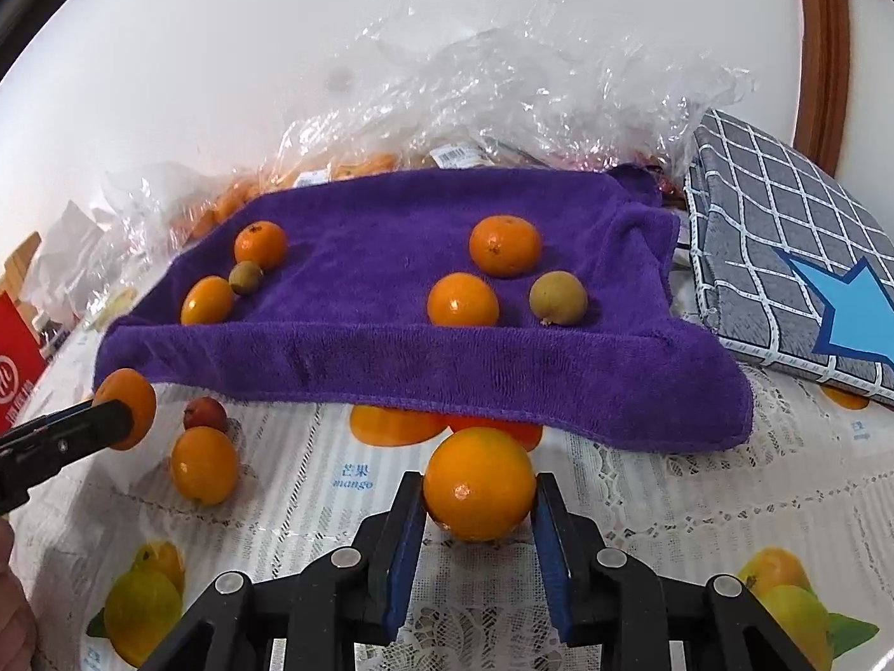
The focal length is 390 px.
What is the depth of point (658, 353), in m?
0.128
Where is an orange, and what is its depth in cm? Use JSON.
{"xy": [479, 477], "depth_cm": 10.3}
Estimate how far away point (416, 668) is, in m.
0.096
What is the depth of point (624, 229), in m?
0.198
